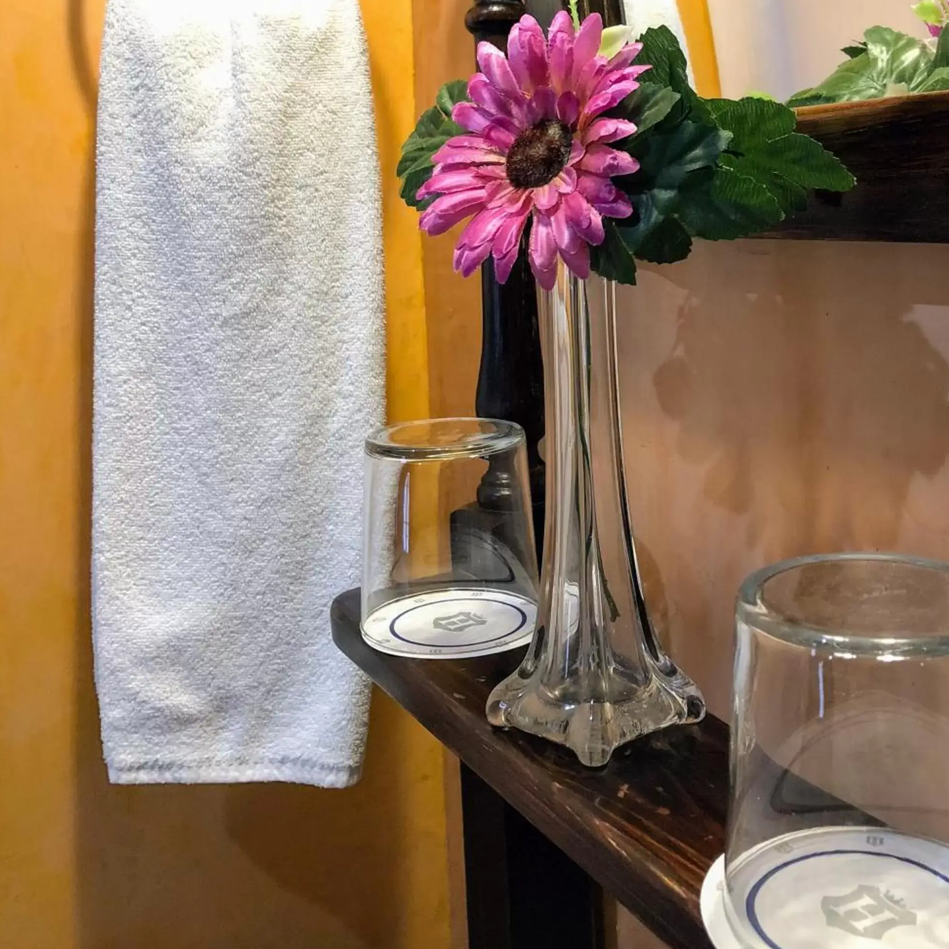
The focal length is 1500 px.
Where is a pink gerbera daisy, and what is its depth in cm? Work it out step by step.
Position in the image: (535, 149)
Opposite edges: (497, 278), (593, 14)
Size in pixels = sqrt((593 - 497)^2 + (278 - 14)^2) = 281 px
True size: about 9.4 cm
Distance = focal length * true size / size in pixels = 1500 * 9.4 / 281 = 50.2 cm
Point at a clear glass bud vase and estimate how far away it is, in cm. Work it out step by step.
Position in the image: (587, 556)
Opposite edges: (561, 266), (596, 763)
Size in pixels = sqrt((596 - 561)^2 + (763 - 266)^2) = 498 px
True size: about 18.5 cm
Distance = focal length * true size / size in pixels = 1500 * 18.5 / 498 = 55.7 cm
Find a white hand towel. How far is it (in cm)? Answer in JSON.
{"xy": [233, 378], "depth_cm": 74.6}
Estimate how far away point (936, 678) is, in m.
0.43
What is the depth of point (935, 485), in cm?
50.7
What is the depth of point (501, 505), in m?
0.63
